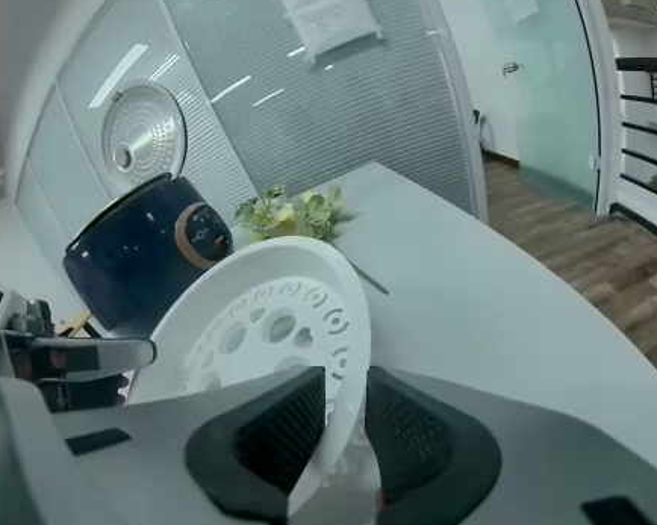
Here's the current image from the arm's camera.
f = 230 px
How far does the camera sit from the point at (462,171) (centimeters)?
Answer:
98.5 centimetres
How far does the camera sit from the point at (174,168) (centimeters)?
Answer:
42.0 centimetres
How far does the camera sit from the point at (209,144) (centimeters)?
Answer:
102.2 centimetres
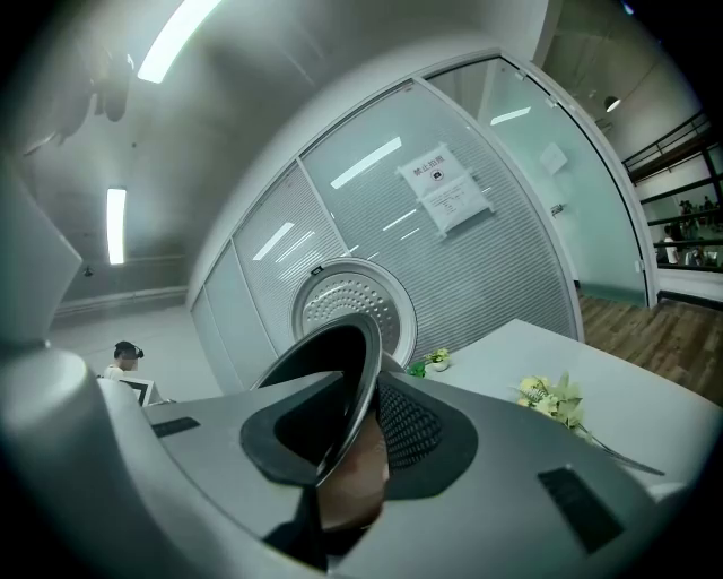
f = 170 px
How far does the camera sit from the point at (417,235) (centimeters)?
Answer:
89.6 centimetres
How far does the camera sit from the point at (275,309) (centimeters)?
Answer:
136.5 centimetres
How far does the camera sit from the point at (451,149) (centimeters)?
Answer:
74.5 centimetres
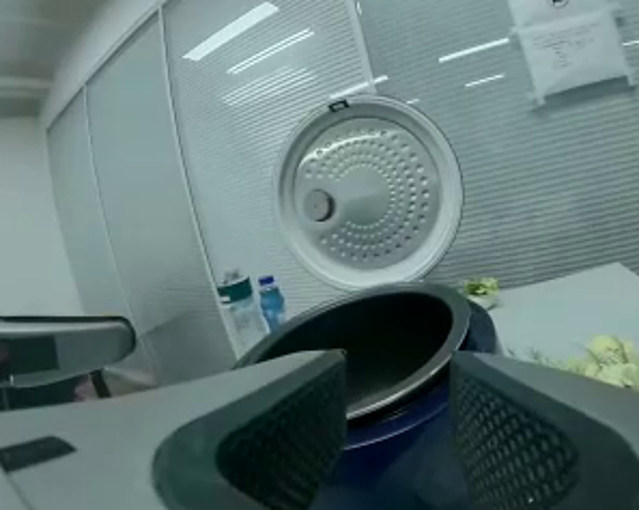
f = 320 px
How far does the camera sit from the point at (396,233) (centimeters)?
Answer:
42.3 centimetres
How far does the camera sit from the point at (517,285) (centimeters)?
Answer:
97.4 centimetres
How far does the camera sit from the point at (345,149) (centimeters)?
Answer:
42.6 centimetres
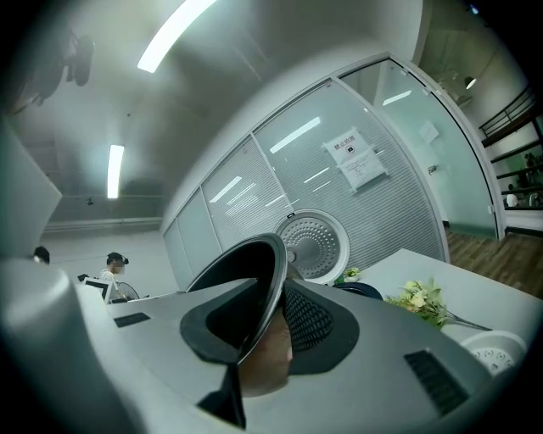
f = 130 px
How far does the camera sit from the point at (183,243) (centimeters)?
Answer:
211.8 centimetres
How far does the camera sit from the point at (162,156) (centimeters)?
Answer:
195.4 centimetres
How far does the camera sit from the point at (227,128) (centimeters)?
Answer:
148.9 centimetres
